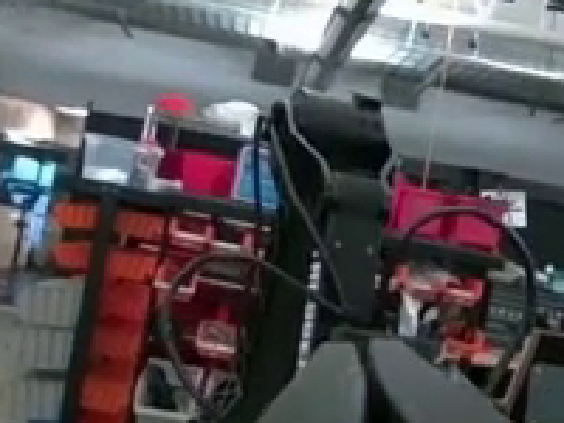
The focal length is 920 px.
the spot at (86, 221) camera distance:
2.75 m
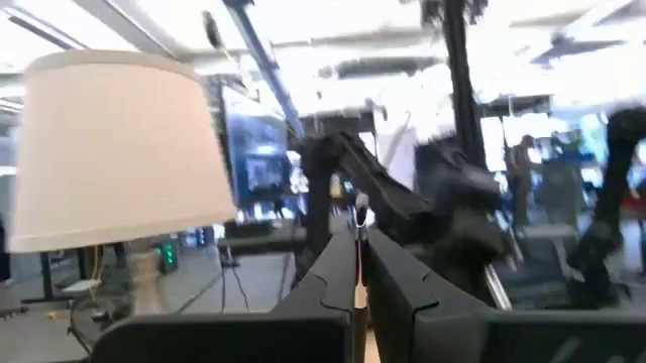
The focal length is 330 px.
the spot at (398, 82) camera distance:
4.86 m
